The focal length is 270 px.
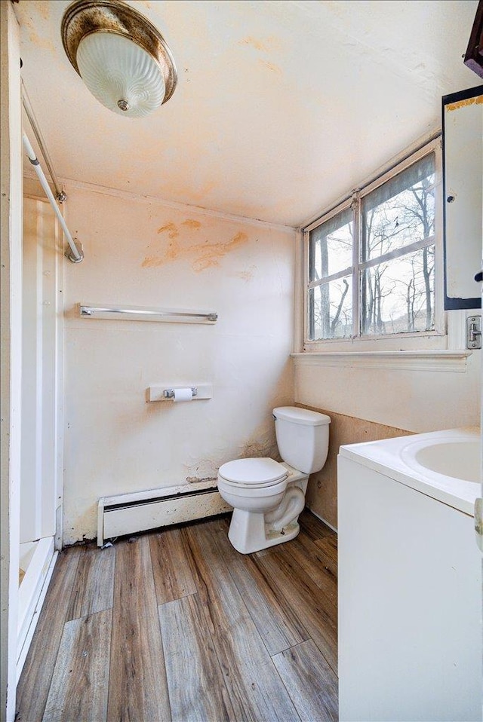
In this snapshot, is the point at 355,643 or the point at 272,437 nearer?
the point at 355,643

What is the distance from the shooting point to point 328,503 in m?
1.67

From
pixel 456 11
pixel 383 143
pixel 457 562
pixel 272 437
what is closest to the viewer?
pixel 457 562

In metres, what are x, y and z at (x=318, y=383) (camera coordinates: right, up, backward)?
(0.51, -0.15, -1.78)

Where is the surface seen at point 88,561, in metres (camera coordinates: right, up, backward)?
(-0.79, -1.04, -1.39)

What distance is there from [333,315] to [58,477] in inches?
73.2

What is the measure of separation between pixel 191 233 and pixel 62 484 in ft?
5.40

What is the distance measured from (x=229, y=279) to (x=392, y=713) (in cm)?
186

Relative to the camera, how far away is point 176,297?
5.51ft

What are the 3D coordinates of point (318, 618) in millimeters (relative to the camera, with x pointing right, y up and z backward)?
(310, -1044, -1084)

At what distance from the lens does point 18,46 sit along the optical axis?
77 cm

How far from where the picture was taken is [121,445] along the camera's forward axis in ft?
5.15

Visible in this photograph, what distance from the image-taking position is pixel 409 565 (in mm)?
568

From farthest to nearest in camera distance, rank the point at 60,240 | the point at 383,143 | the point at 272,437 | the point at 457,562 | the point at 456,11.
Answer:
the point at 272,437, the point at 60,240, the point at 383,143, the point at 456,11, the point at 457,562

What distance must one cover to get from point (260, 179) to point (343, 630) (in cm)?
188

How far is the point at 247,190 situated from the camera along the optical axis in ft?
5.02

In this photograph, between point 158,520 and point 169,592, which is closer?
point 169,592

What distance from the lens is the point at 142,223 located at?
5.25ft

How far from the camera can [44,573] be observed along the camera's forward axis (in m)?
1.24

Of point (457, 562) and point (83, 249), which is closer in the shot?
point (457, 562)

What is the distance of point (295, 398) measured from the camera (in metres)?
2.00

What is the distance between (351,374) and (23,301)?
1.77 metres

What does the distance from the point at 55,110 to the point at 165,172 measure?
0.48 meters
